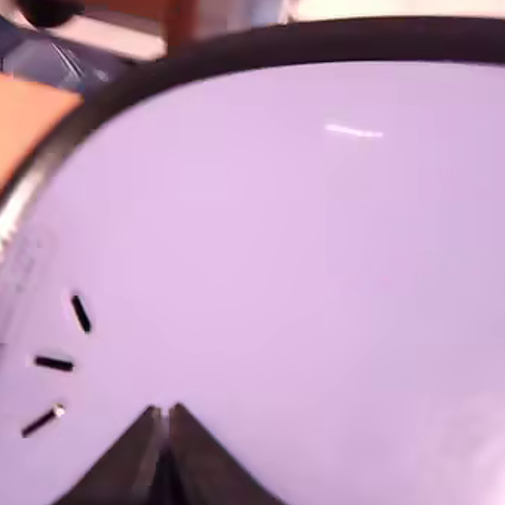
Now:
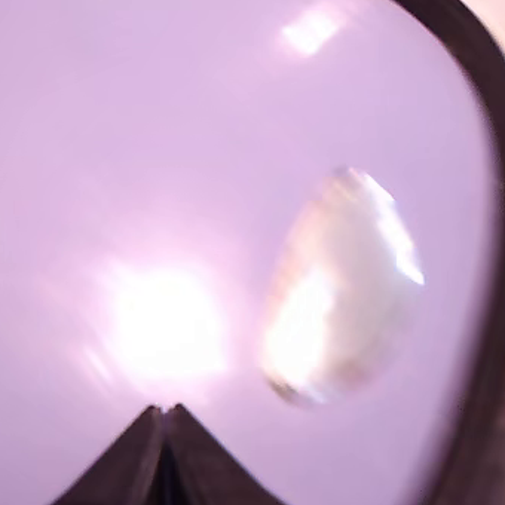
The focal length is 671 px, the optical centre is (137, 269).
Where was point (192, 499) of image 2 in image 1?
on the gripper
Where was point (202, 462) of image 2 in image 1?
on the gripper
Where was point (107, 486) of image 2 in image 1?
on the gripper
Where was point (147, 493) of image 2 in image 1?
on the gripper
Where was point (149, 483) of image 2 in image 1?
on the gripper
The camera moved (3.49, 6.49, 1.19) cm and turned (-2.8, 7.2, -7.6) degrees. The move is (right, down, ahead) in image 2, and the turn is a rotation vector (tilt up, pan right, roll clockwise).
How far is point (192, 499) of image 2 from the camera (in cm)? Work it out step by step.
Match in image 1: it moves with the camera, so can't triangulate
Estimated depth ≈ 9.5 cm
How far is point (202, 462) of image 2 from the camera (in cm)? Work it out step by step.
Match in image 1: it moves with the camera, so can't triangulate
Estimated depth ≈ 10.4 cm
